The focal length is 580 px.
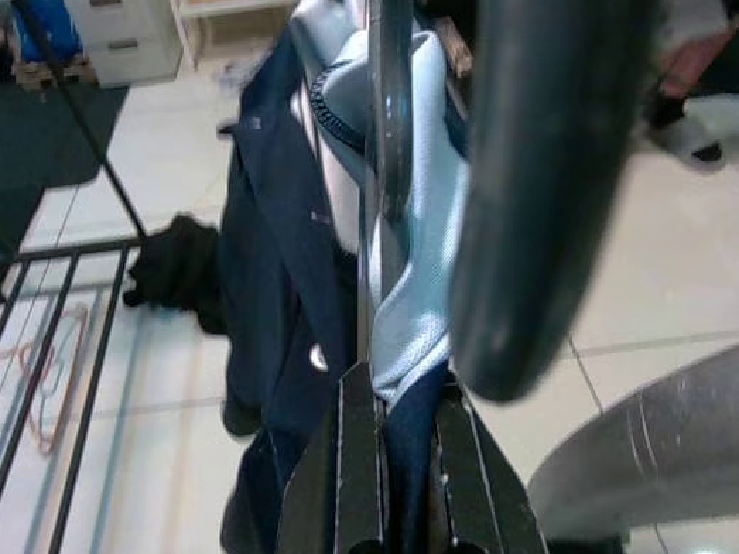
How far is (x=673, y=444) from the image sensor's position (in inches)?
13.03

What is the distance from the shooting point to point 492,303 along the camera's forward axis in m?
0.083

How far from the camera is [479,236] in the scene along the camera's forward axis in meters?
0.083

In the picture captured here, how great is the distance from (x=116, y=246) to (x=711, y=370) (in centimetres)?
107.1

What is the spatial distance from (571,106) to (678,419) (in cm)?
31.0

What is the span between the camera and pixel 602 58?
7.3 cm

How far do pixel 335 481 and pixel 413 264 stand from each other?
0.040 m

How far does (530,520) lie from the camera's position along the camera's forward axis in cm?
7.1

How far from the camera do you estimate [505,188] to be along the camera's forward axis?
3.13 inches

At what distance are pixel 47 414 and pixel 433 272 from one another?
3.667ft

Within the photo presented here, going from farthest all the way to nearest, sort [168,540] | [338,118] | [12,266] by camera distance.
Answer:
1. [12,266]
2. [168,540]
3. [338,118]

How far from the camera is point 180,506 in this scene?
0.906 metres

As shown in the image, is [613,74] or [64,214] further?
[64,214]

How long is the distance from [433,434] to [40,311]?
50.87 inches

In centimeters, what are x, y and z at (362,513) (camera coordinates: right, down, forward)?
(-0.1, 2.8, 6.9)

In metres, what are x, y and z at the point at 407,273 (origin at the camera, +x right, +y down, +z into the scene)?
(0.006, -0.001, 0.099)

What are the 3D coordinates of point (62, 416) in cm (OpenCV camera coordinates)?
(-55.3, 25.1, 101.0)

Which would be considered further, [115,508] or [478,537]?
[115,508]

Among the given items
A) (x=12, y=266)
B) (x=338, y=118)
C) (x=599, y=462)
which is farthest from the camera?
(x=12, y=266)

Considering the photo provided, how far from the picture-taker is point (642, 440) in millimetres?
353

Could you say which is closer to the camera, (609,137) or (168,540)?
(609,137)

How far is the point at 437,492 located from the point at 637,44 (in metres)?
0.063

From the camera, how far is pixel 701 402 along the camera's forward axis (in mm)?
316
